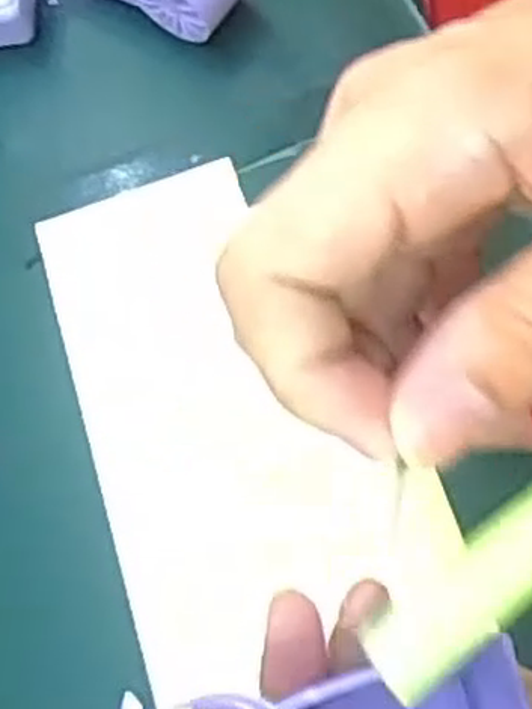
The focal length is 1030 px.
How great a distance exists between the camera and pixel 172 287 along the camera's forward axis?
383 mm

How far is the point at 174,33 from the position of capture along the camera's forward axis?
0.425 metres

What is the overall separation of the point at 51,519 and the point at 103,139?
15.1 cm

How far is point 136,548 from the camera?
35.0 centimetres

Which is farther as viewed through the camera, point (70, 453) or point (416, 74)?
point (70, 453)

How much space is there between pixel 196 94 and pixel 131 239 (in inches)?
2.76

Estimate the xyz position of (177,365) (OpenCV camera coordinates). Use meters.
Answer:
(-0.030, 0.003, 0.368)

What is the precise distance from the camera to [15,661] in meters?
0.354

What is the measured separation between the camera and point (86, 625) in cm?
35.5

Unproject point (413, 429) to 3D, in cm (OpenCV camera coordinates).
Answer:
(2.6, 1.3, 18.2)

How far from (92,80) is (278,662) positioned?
26.9 cm

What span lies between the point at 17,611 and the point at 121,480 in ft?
0.173

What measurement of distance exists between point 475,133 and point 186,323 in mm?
221

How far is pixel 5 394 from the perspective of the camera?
14.98 inches

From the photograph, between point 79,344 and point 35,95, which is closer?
point 79,344

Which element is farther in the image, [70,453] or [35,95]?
[35,95]

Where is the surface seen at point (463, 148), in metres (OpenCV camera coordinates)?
(0.032, -0.034, 0.165)

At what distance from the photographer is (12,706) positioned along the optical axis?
0.349m

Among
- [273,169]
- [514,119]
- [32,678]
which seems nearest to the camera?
[514,119]

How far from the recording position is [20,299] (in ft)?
1.293

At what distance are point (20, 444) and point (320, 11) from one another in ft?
0.702

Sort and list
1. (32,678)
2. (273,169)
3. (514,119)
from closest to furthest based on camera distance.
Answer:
(514,119) → (32,678) → (273,169)

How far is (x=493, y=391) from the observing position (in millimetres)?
178
